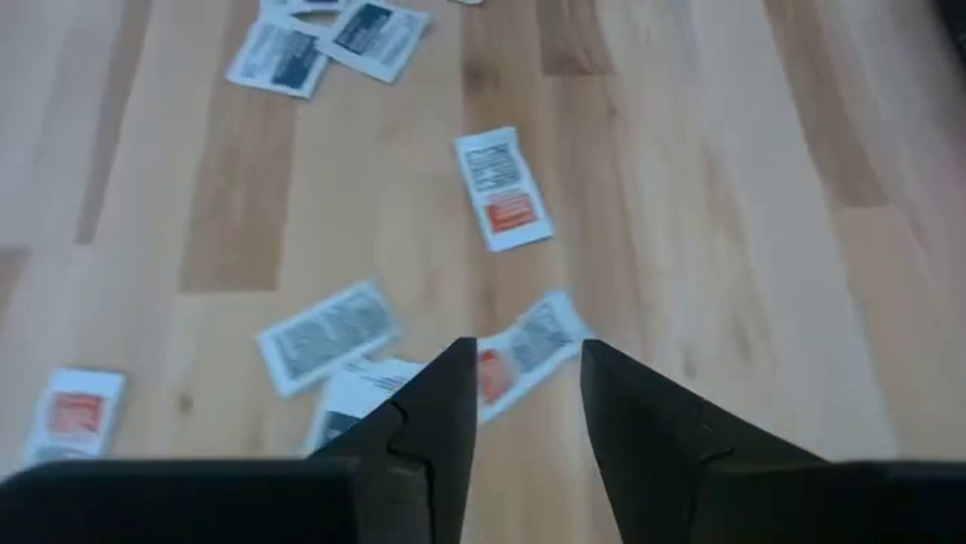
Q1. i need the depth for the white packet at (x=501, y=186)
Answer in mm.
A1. I'd say 238 mm.

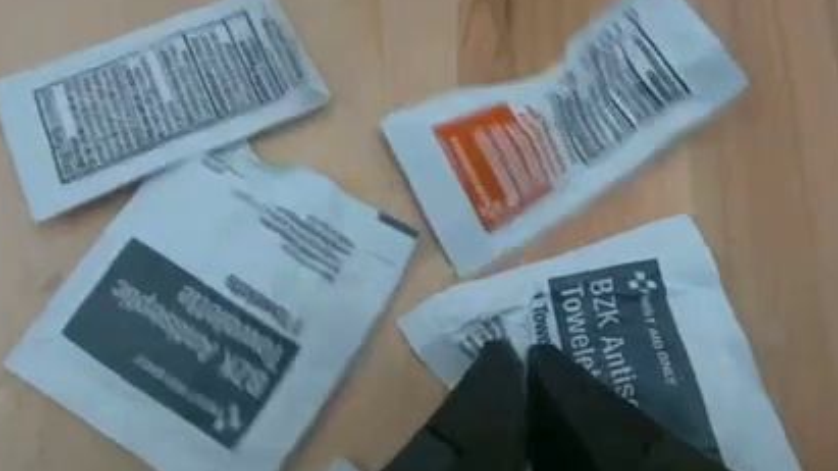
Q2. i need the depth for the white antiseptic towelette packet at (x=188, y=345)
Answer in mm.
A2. I'd say 101 mm.

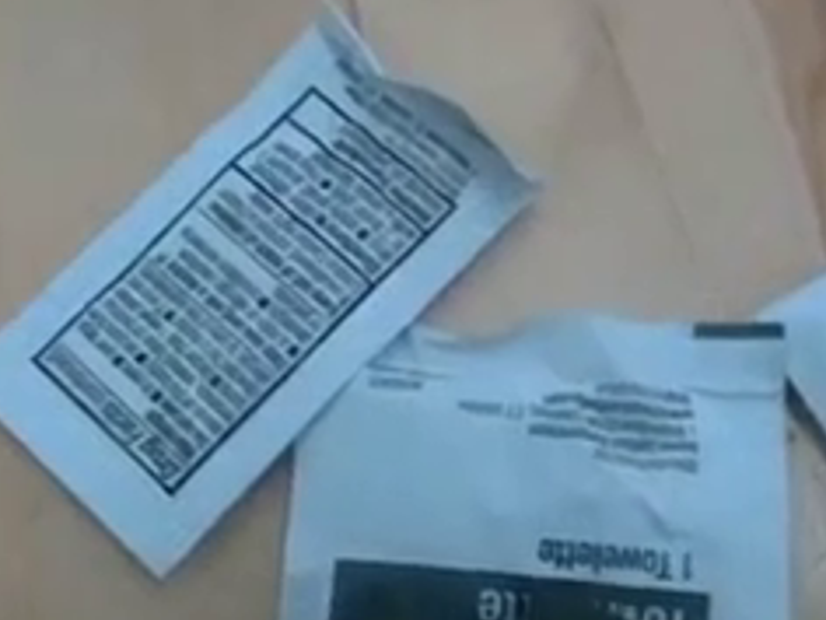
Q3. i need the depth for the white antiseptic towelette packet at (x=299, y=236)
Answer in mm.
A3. I'd say 98 mm.

